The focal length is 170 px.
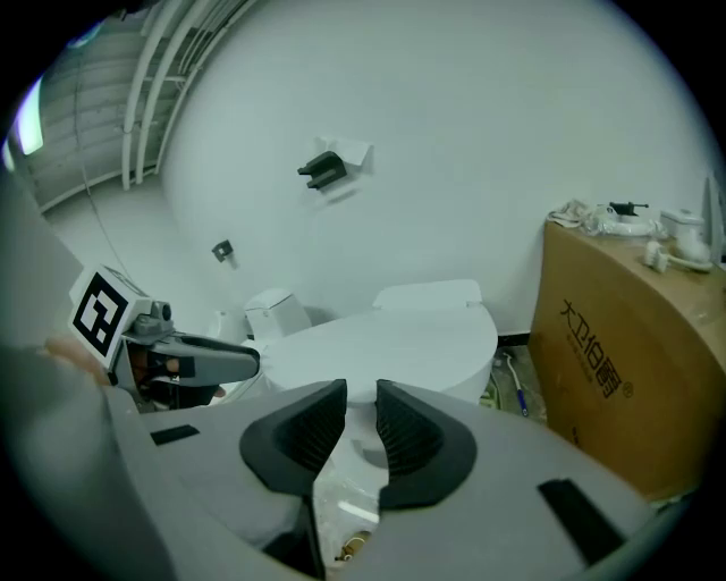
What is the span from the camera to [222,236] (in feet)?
3.84

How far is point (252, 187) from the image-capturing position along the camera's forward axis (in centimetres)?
83.1

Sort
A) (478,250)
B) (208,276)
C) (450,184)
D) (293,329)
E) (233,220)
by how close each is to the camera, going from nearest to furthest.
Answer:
1. (450,184)
2. (478,250)
3. (293,329)
4. (233,220)
5. (208,276)

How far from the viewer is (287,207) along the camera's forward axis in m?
0.82

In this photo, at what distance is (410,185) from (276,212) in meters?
0.73

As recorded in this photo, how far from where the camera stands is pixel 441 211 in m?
0.58

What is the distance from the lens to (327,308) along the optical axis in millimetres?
1104

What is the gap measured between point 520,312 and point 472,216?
1.713 feet

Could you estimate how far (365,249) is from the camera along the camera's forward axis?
0.79m

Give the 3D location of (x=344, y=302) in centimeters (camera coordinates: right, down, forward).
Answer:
(-10.6, 6.4, 102.0)

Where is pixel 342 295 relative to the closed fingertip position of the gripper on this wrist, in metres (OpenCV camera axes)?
(-0.110, -0.030, 0.892)

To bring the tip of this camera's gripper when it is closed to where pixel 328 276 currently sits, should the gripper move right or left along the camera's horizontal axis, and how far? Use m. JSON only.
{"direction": "left", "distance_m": 0.184}

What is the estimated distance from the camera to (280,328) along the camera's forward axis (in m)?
0.81

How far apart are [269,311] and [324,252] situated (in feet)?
1.38

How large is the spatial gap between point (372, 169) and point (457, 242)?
447 millimetres

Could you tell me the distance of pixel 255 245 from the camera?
3.493ft

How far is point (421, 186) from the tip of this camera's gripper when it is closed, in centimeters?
68.2

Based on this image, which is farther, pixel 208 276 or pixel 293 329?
pixel 208 276

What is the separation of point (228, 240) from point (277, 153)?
870 millimetres

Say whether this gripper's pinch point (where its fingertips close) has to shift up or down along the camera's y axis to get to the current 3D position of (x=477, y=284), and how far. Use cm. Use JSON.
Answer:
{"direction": "up", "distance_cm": 8.0}

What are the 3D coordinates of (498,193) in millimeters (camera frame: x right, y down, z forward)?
(491, -353, 466)

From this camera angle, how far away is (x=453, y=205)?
55.8 centimetres

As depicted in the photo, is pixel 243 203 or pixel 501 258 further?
pixel 243 203

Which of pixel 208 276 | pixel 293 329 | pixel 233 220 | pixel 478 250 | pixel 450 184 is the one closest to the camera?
pixel 450 184

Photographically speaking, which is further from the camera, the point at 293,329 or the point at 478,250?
the point at 293,329

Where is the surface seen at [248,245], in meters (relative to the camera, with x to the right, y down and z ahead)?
(-0.823, -0.337, 1.093)

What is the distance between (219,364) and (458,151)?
31.49 inches
